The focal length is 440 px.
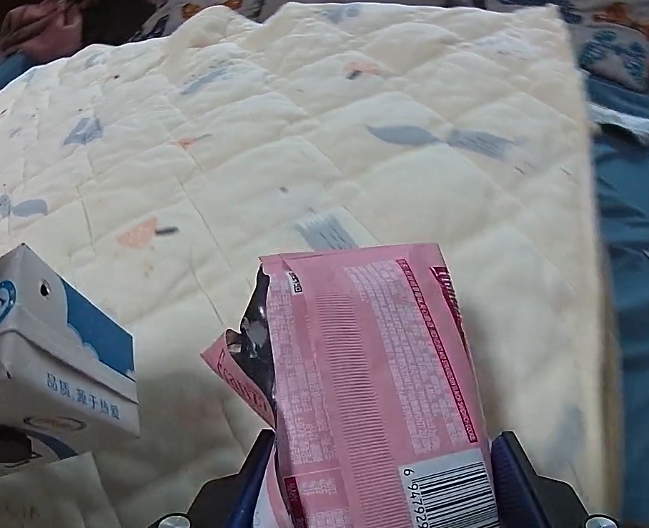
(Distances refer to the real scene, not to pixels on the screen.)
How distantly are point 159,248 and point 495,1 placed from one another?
128.1 cm

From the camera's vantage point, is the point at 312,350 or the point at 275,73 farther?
the point at 275,73

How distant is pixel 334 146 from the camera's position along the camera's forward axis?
25.7cm

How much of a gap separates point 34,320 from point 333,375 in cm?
7.9

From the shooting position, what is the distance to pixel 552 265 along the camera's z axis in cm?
18.2

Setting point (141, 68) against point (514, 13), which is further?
point (141, 68)

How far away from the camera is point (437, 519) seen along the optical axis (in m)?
0.082

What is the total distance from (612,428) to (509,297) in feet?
0.231

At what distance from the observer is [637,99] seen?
0.845 meters

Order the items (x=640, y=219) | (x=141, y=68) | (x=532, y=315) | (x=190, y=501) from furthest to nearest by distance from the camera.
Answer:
1. (x=640, y=219)
2. (x=141, y=68)
3. (x=532, y=315)
4. (x=190, y=501)

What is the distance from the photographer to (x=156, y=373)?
0.574 feet

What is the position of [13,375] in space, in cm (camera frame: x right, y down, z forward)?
(-7.4, 2.2, 8.3)

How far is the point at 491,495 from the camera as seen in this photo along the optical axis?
85mm

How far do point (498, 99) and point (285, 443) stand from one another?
0.265 meters

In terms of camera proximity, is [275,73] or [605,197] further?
[605,197]

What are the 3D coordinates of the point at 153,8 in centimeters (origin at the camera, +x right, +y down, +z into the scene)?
(-67.4, -98.0, 138.5)

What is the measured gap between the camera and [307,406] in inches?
3.86

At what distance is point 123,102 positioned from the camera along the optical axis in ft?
1.156

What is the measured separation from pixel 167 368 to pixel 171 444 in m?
0.034

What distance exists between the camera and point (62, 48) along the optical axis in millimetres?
1315

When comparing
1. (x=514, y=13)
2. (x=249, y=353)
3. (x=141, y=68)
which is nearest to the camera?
(x=249, y=353)

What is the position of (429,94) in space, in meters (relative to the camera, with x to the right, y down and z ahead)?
(0.068, -0.119, 0.284)

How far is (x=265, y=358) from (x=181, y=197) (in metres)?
0.167
